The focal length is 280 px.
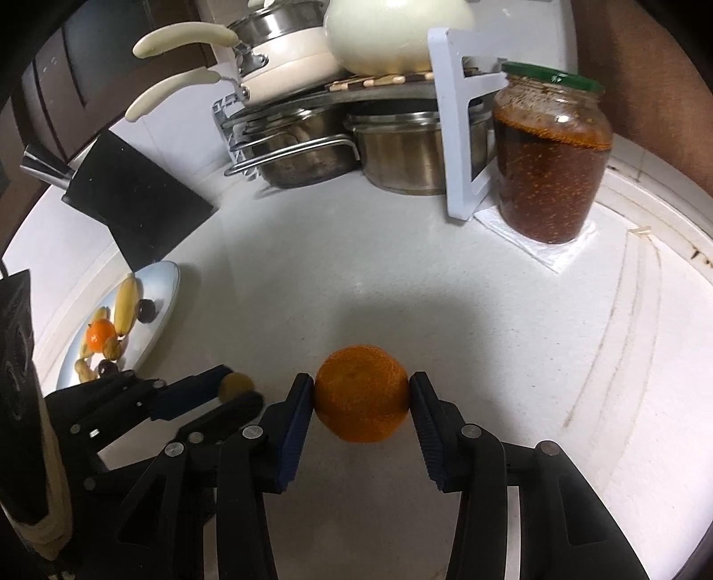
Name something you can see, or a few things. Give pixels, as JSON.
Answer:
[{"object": "black block", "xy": [134, 196]}]

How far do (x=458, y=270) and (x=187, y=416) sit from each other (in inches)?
9.33

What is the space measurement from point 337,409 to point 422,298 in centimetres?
11.1

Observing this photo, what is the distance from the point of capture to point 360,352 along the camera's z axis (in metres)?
0.12

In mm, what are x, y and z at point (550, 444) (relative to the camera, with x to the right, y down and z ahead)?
(61, 44, 65)

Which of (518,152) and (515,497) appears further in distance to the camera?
(518,152)

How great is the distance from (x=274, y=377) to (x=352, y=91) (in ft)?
0.77

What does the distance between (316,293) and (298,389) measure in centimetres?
12.0

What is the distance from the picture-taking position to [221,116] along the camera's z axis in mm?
323

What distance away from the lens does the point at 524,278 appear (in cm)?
18.1

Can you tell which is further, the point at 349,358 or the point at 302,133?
the point at 302,133

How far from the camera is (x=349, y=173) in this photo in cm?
35.1

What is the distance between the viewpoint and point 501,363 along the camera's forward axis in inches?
5.80

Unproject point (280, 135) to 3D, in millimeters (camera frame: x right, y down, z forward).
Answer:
(-101, -216, 288)

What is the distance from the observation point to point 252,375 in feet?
0.59

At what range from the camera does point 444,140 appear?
0.16m

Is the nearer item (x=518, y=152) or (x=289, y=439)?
(x=289, y=439)

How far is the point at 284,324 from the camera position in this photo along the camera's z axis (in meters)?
0.20
